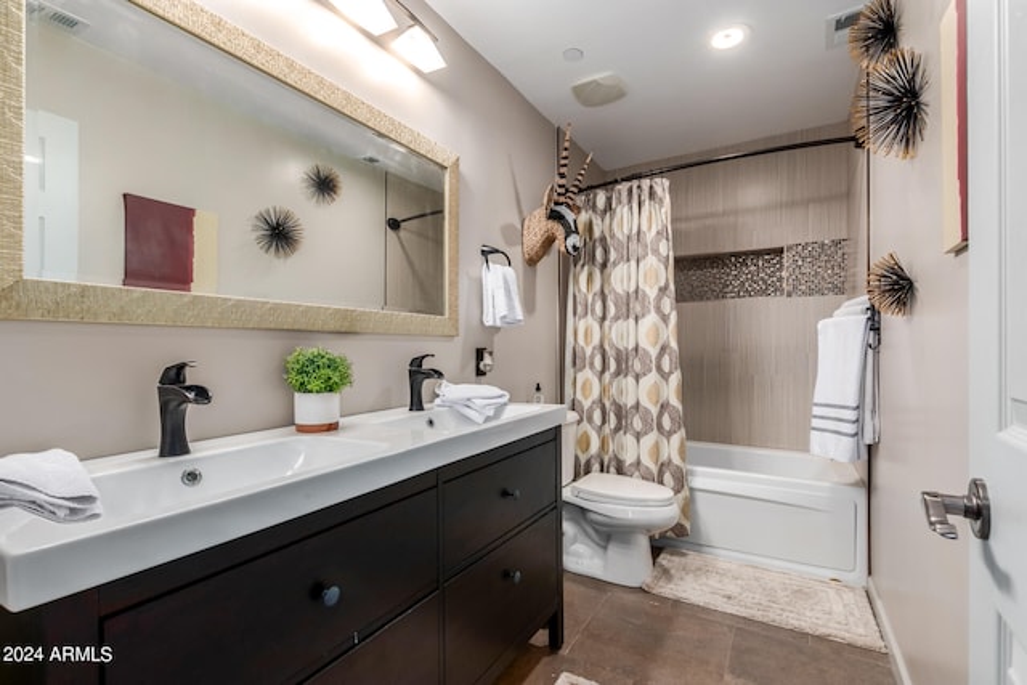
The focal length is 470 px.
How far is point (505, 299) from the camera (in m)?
2.12
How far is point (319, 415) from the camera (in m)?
1.29
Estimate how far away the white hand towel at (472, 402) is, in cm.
152.0
